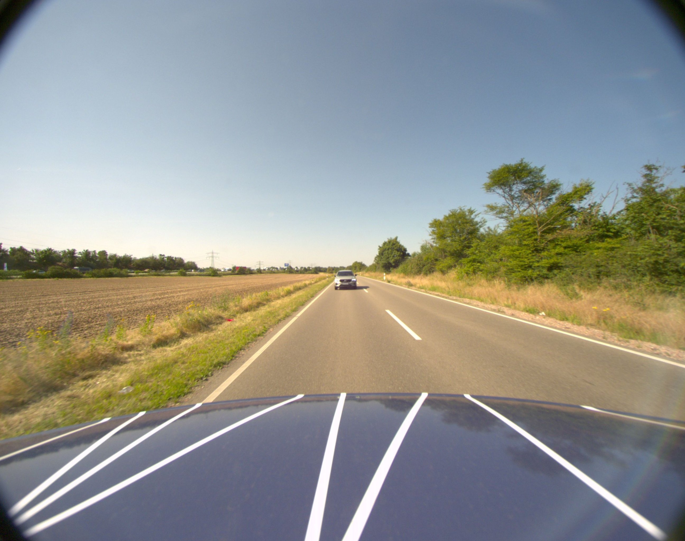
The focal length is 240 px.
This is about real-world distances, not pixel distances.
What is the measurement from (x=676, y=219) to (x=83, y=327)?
20003mm

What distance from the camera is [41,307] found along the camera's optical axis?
13743 mm

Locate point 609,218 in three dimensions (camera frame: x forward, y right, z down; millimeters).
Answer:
(11101, 12270, -2511)

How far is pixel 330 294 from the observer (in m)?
17.4

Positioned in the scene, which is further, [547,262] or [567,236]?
[547,262]

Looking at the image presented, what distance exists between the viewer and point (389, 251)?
1855 inches

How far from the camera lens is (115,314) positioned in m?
11.4

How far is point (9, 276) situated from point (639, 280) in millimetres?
96719

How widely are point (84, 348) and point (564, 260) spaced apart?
15832mm

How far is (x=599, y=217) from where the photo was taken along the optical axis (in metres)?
10.6

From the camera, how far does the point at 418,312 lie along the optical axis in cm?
909

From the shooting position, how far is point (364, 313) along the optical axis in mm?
9208

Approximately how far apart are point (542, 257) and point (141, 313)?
19141mm

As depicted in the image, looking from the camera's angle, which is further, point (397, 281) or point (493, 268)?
point (397, 281)

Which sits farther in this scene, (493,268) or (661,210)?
(493,268)

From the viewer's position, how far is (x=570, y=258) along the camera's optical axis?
385 inches

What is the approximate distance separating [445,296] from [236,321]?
1151 cm

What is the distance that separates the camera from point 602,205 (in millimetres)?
10180

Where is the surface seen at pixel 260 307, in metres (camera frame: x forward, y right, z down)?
(11.71, -4.05, 1.65)

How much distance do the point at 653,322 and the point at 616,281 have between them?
298 cm

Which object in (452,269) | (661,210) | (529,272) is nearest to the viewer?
(661,210)

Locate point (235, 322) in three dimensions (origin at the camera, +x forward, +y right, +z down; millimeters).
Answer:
(8571, -3853, 1772)

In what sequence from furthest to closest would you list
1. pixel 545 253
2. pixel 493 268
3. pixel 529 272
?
pixel 493 268
pixel 529 272
pixel 545 253
